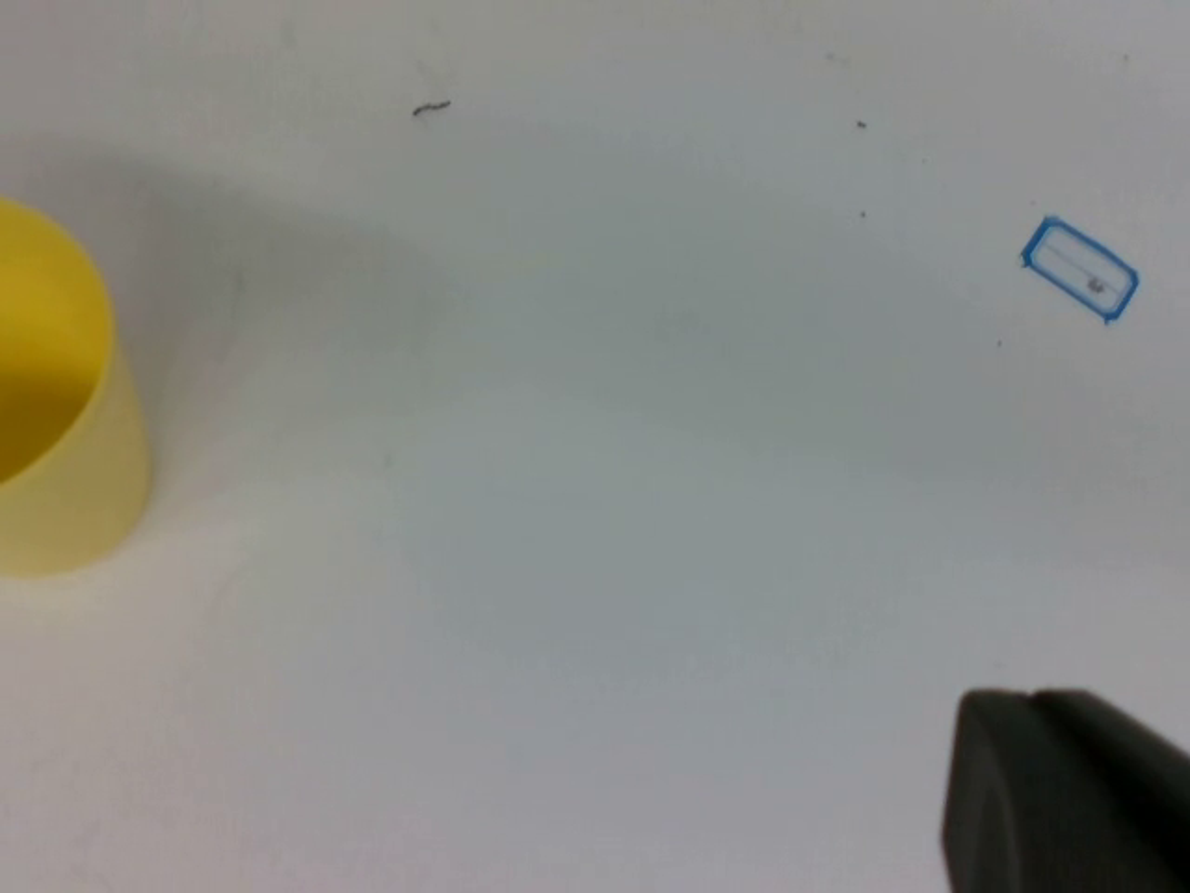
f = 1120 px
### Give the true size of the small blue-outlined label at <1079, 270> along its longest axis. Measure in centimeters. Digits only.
4.0

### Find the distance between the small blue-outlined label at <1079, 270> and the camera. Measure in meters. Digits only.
0.392

